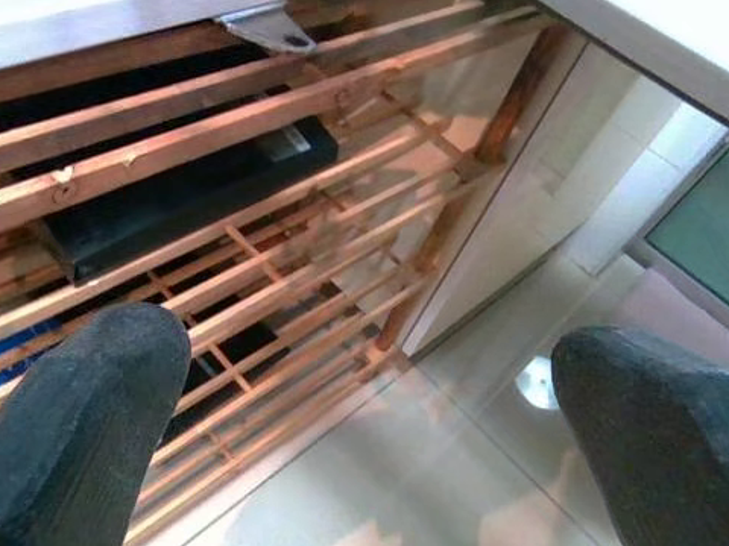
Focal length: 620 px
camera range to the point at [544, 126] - 25.3 in
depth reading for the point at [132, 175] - 10.8 in
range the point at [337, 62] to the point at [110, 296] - 9.4 in
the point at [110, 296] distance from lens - 17.7 in
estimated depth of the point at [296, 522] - 32.5 in
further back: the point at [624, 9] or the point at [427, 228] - the point at [427, 228]
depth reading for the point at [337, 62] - 14.5 in
